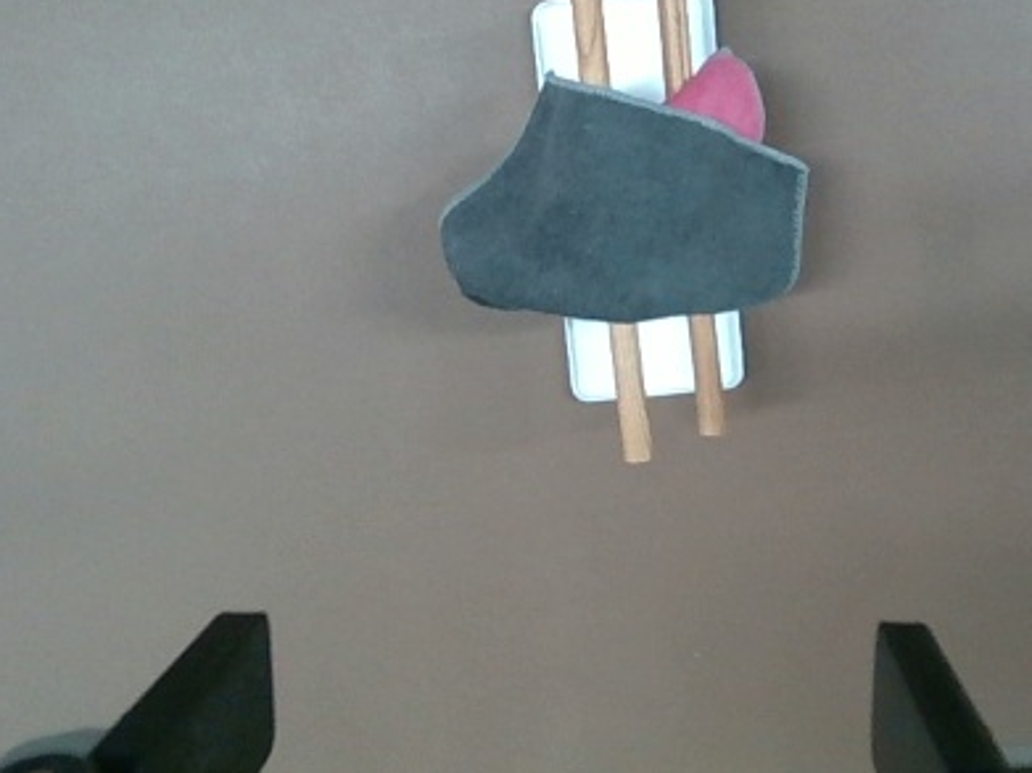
check: width of the fabric @ 626,209 < 200 mm?
Answer:
yes
Let me know the length of the fabric @ 626,209. [mm] A rough figure will do.
Answer:
166 mm
What's the distance to the fabric @ 626,209 from the camera position? [mm] A rough figure will do.
Answer:
485 mm
What depth would a depth sensor at the camera report for the white tray? [mm] A rough figure will do.
Answer:
590 mm
If I drew a straight line from the white tray @ 626,11 to the fabric @ 626,209, how long would it be? [mm] A rough figure will do.
Answer:
162 mm
